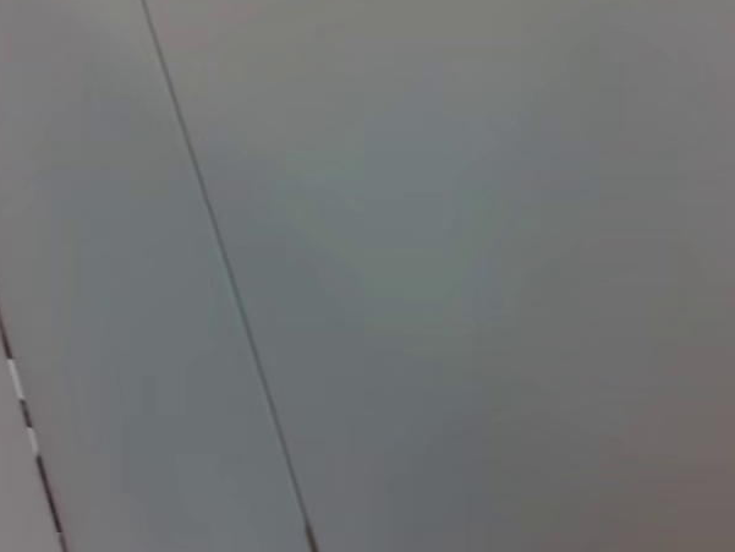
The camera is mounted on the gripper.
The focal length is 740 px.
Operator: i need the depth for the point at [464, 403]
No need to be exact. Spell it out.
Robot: forty-one centimetres
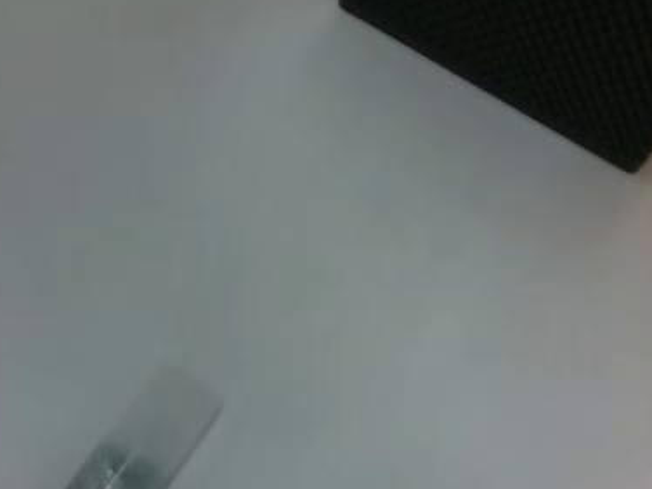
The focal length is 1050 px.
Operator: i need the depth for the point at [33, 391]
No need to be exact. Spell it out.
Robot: twenty-one centimetres
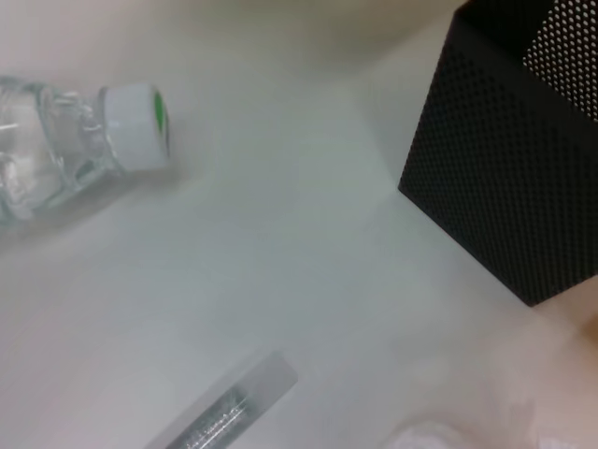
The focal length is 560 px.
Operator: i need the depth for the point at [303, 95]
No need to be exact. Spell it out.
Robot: twenty-six centimetres
